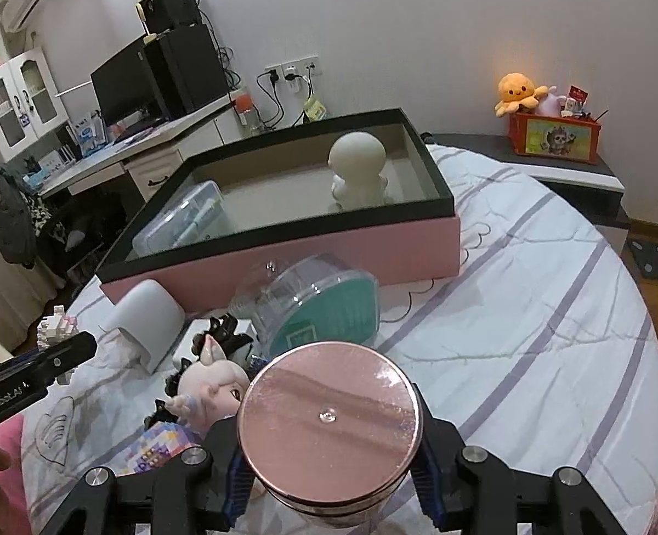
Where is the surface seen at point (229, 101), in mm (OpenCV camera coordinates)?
(-419, -717, 1282)

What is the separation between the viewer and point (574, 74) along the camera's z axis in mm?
881

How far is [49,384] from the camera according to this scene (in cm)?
13.7

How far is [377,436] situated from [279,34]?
1.509 metres

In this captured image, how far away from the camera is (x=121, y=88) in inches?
51.35

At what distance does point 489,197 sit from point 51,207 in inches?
83.36

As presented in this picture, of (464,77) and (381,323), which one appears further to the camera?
(464,77)

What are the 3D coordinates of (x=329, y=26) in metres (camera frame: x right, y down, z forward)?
(0.001, -0.965, 1.094)

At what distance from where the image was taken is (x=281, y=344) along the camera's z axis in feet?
0.548

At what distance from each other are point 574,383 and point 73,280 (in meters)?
2.562

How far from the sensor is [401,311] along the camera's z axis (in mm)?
206

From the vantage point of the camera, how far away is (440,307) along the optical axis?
0.201 meters

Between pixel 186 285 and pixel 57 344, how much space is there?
0.348 ft

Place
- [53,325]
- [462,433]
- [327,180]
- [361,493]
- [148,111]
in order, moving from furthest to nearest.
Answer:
1. [148,111]
2. [327,180]
3. [53,325]
4. [462,433]
5. [361,493]

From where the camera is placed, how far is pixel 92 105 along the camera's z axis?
161.6 cm

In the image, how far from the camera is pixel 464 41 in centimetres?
98.2

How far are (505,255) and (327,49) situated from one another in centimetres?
129.6

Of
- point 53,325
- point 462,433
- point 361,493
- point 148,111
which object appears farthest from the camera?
point 148,111

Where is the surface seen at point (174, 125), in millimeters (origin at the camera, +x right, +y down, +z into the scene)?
(-539, -516, 1037)

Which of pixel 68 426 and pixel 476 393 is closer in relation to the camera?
pixel 476 393

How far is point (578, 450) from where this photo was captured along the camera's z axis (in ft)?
0.359

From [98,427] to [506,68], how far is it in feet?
4.772

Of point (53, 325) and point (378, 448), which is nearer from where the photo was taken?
point (378, 448)
